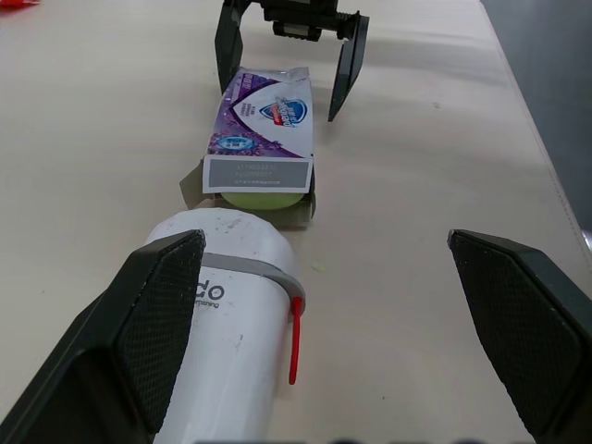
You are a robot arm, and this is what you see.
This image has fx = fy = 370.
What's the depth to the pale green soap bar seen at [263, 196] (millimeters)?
Approx. 203 millimeters
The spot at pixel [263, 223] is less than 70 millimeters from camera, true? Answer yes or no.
No
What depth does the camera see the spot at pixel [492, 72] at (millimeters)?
Approx. 391 millimeters
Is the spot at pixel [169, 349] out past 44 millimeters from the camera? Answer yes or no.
Yes
